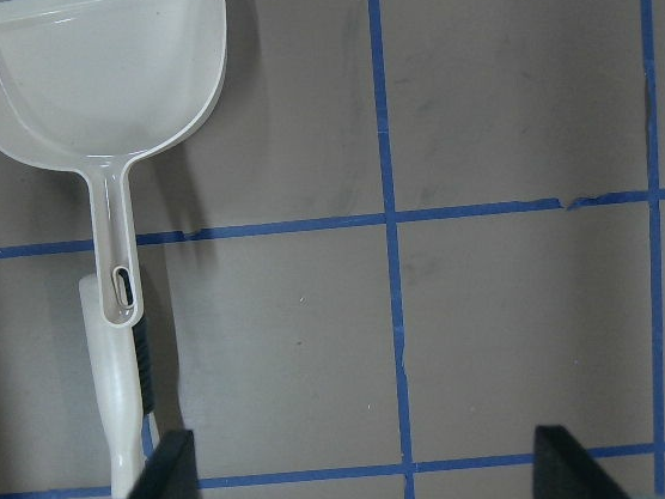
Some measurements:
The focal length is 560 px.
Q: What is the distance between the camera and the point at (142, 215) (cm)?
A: Around 49.9 cm
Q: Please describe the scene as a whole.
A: A grey surface is divided into sections by blue lines that resemble tape. On the left, a white dustpan lies with its handle partly over a white-handled brush with dark bristles. Two dark gripper tips are visible at the bottom edge, and the sections on the right are largely empty.
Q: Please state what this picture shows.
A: The picture shows a white dustpan and a white-handled brush with dark bristles on a grey surface marked with a grid of blue lines.
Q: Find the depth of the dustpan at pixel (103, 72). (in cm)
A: Around 48.2 cm
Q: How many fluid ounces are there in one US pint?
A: 16 US fluid ounces.
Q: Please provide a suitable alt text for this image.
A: A white dustpan and brush on a grey surface with blue grid lines.
